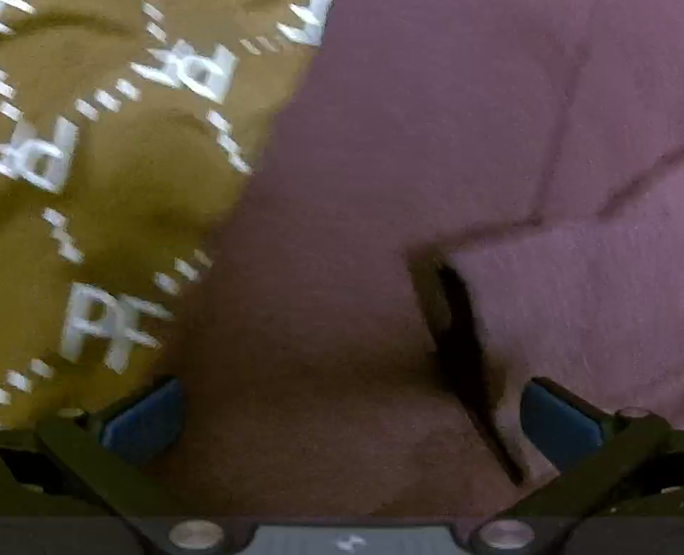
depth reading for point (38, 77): 16.2 cm.
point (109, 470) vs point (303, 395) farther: Point (303, 395).
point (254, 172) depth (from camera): 17.6 cm.
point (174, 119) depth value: 17.9 cm.
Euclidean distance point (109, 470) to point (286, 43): 18.5 cm.
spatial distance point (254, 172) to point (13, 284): 9.1 cm.
